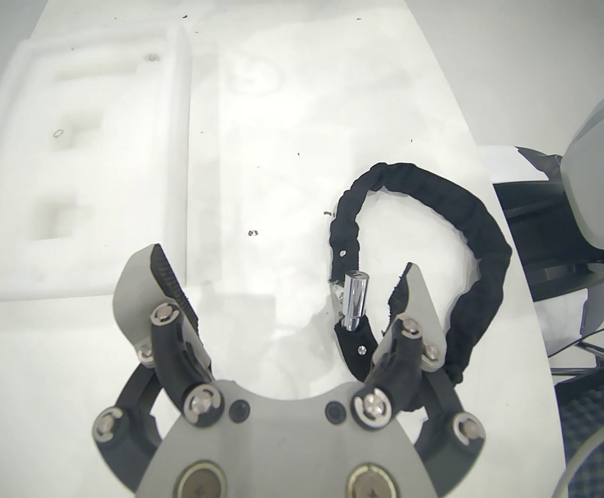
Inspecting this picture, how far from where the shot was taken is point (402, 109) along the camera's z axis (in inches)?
10.96

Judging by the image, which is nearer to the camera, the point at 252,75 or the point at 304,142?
the point at 304,142

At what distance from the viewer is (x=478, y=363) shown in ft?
0.673

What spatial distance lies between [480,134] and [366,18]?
1138mm

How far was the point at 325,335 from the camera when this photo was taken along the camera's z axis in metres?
0.204

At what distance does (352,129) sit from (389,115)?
57 mm

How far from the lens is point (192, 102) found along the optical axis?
0.853ft

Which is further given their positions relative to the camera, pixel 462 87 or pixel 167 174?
pixel 462 87

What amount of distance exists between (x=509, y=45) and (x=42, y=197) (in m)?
2.368

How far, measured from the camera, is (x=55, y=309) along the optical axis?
19.2 centimetres

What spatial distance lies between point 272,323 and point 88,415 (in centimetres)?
16.9

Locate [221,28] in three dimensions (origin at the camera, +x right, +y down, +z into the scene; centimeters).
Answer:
(-9.5, -31.5, 29.5)

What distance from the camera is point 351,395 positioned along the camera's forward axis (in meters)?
0.061

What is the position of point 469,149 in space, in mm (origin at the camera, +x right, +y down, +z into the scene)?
(226, -130, 270)

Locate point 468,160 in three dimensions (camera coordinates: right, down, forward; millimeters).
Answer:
(221, -114, 266)

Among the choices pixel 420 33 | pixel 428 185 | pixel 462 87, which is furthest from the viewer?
pixel 462 87

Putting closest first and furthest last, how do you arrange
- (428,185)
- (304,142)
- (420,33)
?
(428,185) < (304,142) < (420,33)

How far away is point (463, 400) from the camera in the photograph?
19.6 centimetres

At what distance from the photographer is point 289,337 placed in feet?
0.662

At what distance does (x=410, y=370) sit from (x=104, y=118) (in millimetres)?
318

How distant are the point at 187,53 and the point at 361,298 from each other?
1.124ft

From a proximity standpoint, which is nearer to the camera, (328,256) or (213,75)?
(328,256)

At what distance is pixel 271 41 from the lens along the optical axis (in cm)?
29.4
